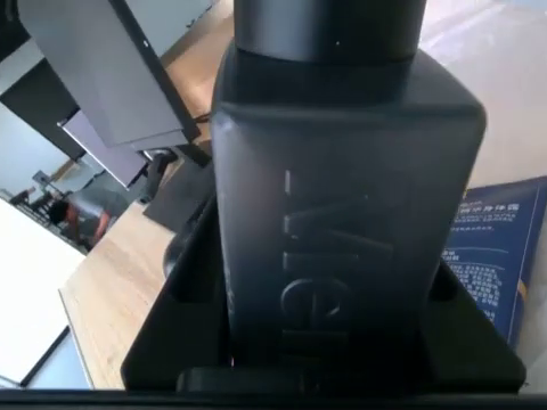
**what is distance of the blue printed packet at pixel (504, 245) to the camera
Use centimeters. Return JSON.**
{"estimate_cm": 21.1}

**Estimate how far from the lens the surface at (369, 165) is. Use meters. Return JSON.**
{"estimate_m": 0.052}

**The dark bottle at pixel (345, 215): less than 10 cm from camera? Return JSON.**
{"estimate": true}

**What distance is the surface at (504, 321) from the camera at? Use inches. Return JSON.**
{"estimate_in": 7.2}

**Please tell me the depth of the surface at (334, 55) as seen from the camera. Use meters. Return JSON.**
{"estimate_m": 0.057}

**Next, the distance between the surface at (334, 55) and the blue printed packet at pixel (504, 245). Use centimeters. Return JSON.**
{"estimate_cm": 20.2}

